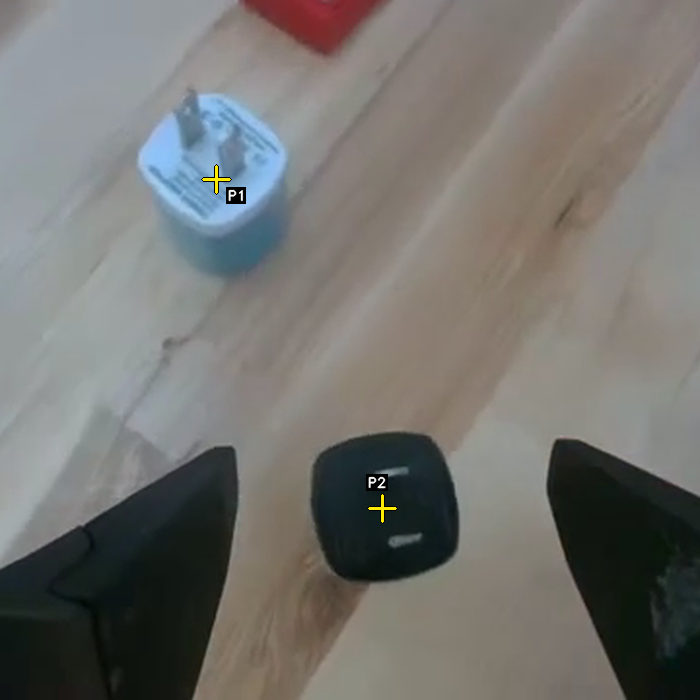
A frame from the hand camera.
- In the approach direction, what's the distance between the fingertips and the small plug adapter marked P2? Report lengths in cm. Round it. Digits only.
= 1
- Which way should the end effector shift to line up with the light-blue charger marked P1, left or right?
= left
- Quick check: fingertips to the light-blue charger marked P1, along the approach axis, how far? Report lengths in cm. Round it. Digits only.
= 5
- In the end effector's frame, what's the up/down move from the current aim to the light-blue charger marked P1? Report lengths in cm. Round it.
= 4 up
